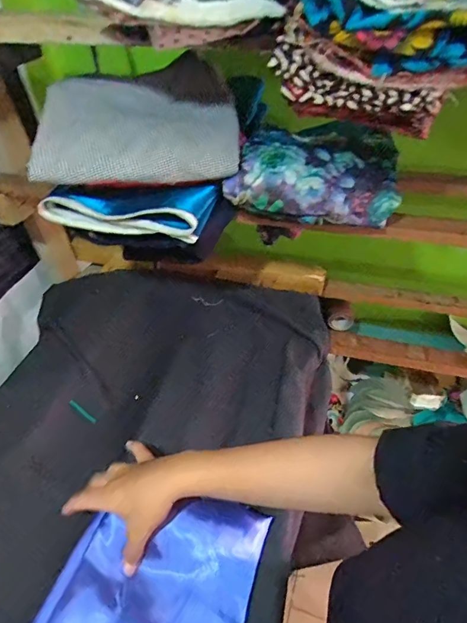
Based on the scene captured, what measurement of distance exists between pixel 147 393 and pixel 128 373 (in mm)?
45

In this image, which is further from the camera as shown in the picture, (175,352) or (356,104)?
(175,352)

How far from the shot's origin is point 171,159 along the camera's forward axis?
1.627 feet

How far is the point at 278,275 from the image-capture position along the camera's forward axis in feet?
2.568

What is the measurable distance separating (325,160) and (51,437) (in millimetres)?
539

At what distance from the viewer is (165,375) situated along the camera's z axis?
636mm

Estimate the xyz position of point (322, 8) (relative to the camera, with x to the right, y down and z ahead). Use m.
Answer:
(0.074, -0.250, 0.325)

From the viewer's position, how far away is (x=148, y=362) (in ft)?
2.103

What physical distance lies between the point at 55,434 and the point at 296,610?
91.8cm

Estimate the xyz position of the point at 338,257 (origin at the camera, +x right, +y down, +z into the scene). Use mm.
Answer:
(261, -134, 994)

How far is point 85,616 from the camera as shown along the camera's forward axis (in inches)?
15.73

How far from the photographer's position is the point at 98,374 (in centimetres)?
63.6

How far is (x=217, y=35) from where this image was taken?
393mm

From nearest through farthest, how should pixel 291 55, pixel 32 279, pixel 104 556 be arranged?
pixel 291 55 < pixel 104 556 < pixel 32 279

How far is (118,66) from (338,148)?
1.771 ft

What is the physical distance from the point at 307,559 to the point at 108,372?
0.762 m

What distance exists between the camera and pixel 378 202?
47.5 centimetres

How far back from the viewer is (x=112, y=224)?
0.510 metres

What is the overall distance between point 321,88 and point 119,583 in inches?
21.17

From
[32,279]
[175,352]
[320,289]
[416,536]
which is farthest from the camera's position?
[32,279]

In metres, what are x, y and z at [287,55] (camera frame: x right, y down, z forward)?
(0.054, -0.253, 0.391)

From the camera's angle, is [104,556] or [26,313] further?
[26,313]

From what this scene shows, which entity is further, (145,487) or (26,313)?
(26,313)
